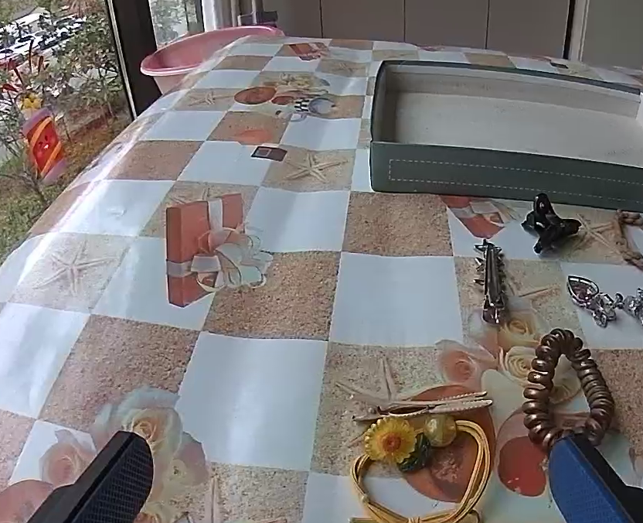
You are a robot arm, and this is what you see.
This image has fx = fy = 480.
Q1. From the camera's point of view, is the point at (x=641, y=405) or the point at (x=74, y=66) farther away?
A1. point at (x=74, y=66)

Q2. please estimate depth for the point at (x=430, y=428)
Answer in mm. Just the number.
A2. 169

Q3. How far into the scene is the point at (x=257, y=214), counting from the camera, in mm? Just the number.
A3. 303

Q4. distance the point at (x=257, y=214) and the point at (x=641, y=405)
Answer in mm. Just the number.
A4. 245

